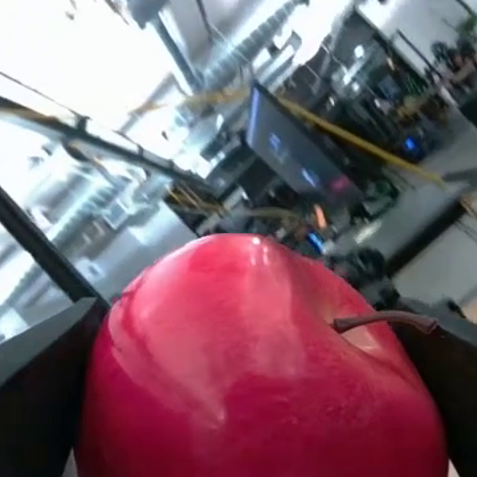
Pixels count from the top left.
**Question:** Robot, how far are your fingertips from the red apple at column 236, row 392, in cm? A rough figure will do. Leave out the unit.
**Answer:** 4

